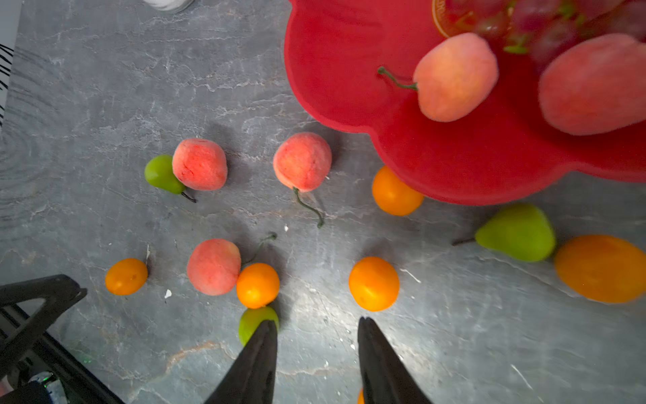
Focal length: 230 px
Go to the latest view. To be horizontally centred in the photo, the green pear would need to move left.
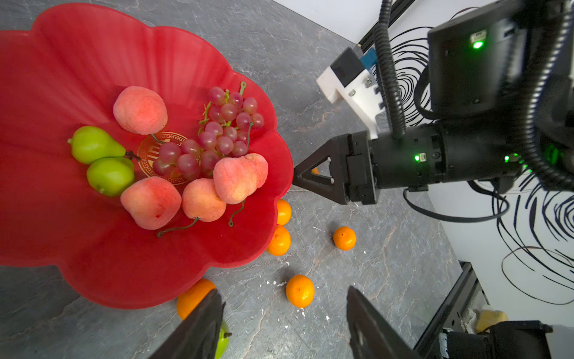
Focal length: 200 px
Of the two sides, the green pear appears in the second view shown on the left.
